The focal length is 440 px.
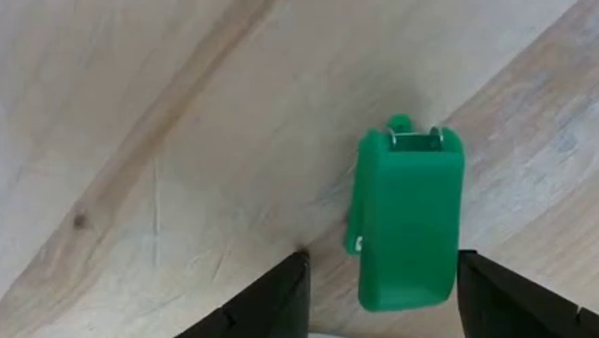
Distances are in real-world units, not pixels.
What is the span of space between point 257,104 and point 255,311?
3.7cm

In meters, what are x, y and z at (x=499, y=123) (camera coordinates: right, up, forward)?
(0.044, 0.010, 0.094)

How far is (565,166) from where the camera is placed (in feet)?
0.342

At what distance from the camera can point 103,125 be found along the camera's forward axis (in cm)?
8.3

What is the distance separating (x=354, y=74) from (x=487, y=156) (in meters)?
0.040

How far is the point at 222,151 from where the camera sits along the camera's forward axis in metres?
0.090

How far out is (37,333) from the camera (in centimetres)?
11.6

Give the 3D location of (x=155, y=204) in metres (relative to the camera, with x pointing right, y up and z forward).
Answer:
(-0.030, -0.008, 0.096)

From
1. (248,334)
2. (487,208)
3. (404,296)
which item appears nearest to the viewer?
(248,334)

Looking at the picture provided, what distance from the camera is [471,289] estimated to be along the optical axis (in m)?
0.091

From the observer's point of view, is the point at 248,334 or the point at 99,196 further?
the point at 99,196

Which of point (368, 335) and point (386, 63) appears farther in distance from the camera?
point (368, 335)

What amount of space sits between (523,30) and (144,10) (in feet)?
0.219

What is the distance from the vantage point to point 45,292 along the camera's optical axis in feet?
0.353

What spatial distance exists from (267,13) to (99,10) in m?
0.025

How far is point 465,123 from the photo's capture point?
0.093m

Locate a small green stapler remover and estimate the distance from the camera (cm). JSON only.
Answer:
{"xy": [408, 218], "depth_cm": 8.2}

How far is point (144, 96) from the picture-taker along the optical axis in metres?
0.081
